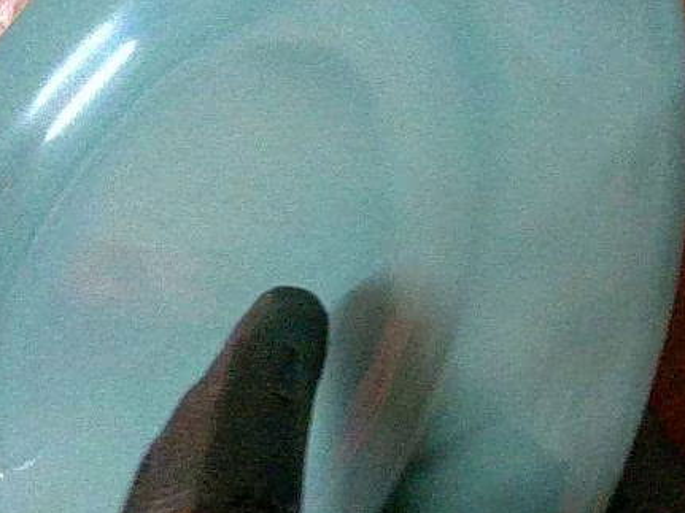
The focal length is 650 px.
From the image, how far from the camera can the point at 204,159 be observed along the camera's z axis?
0.155 m

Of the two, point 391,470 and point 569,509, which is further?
point 391,470

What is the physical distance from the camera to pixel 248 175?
140 mm

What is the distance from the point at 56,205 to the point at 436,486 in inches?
6.53

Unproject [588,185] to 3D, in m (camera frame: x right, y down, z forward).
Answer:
(0.028, -0.008, 0.071)

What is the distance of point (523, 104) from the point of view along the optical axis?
0.088 meters

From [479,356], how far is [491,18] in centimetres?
5.3

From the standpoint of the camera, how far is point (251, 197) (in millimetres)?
136

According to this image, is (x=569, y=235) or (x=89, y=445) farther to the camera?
(x=89, y=445)

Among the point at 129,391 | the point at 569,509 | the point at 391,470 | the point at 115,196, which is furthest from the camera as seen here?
the point at 115,196

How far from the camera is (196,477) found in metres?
0.063

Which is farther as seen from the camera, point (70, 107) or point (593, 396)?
point (70, 107)

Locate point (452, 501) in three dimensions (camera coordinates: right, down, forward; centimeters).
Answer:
(1.2, 2.7, 7.0)

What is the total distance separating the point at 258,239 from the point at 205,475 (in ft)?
0.234

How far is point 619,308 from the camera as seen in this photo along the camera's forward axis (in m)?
0.061

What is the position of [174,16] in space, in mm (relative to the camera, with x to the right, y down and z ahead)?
(-49, -69, 183)

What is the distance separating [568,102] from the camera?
7.9 cm

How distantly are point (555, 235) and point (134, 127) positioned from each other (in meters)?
0.148

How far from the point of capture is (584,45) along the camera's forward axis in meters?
0.078

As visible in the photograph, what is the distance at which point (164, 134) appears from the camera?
175 millimetres

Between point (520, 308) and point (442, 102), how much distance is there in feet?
0.148

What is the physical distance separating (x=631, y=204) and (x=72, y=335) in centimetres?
14.0

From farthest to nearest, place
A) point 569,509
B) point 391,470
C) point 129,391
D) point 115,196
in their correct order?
point 115,196 → point 129,391 → point 391,470 → point 569,509
